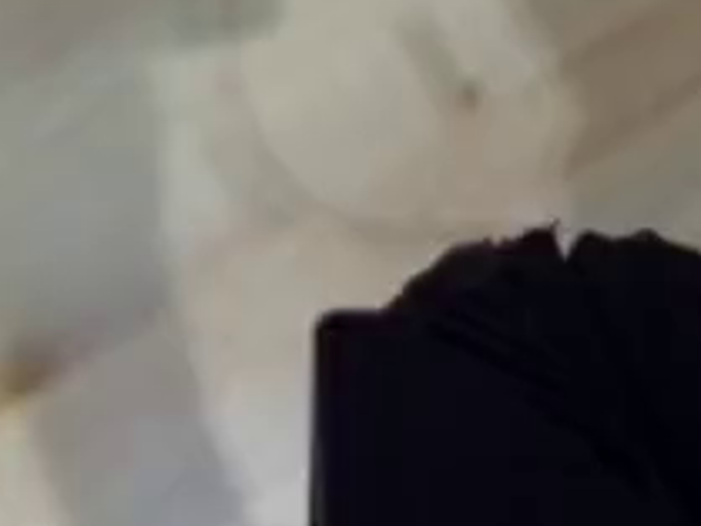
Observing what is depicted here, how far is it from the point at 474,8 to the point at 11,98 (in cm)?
14.9

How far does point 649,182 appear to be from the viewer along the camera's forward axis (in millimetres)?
455

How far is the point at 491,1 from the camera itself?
1.281 ft

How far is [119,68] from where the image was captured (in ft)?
1.139

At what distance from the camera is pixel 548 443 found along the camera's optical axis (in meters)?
0.150

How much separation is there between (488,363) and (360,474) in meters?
0.028

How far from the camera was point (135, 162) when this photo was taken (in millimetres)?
364

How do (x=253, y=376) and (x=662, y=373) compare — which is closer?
(x=662, y=373)

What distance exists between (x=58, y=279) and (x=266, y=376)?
0.086m

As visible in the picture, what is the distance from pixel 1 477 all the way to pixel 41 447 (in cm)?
1.6

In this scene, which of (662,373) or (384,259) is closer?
(662,373)

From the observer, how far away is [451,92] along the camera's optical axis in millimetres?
399

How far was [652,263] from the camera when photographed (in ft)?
0.599

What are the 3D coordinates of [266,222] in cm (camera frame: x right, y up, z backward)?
(-2.7, 1.3, -39.3)

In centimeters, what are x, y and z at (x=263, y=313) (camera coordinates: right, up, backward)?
(-2.9, -1.7, -40.9)

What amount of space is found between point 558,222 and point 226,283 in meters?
0.126

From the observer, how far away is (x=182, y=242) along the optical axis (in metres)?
0.384

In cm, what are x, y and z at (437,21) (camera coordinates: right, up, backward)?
(2.8, 7.7, -38.5)

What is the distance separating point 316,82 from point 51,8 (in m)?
0.087

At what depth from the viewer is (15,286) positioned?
36.6 centimetres
